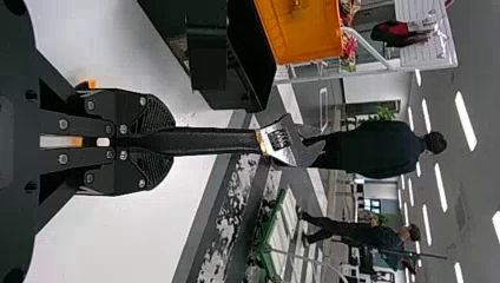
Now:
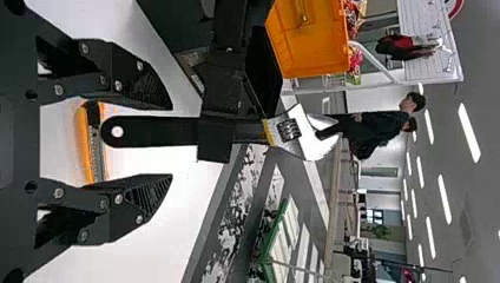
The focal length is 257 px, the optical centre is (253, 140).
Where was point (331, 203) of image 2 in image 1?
[329, 193]
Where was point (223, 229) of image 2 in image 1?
[221, 218]
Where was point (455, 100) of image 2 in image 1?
[452, 89]
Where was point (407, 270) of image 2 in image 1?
[403, 257]
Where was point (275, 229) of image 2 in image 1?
[273, 218]
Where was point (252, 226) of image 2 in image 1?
[251, 216]
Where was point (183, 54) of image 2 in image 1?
[175, 39]
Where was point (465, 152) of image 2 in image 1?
[461, 141]
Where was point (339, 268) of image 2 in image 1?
[337, 256]
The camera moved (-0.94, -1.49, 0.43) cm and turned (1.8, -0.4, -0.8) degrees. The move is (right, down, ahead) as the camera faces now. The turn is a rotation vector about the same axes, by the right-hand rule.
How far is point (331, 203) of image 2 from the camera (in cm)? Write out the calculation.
In image 1: (329, 193)
Lens distortion: small
With the camera's turn undone = (329, 193) rotated by (-1.8, 0.4, 0.8) degrees = (331, 203)
Disparity in x = 331 - 331 = 0 px, too small to triangulate
Depth ≈ 688.0 cm
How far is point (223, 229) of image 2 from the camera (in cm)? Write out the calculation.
In image 1: (221, 218)
Lens distortion: small
With the camera's turn undone = (221, 218) rotated by (-1.8, 0.4, 0.8) degrees = (221, 226)
Disparity in y = 226 - 229 = -3 px, too small to triangulate
Depth ≈ 207.0 cm
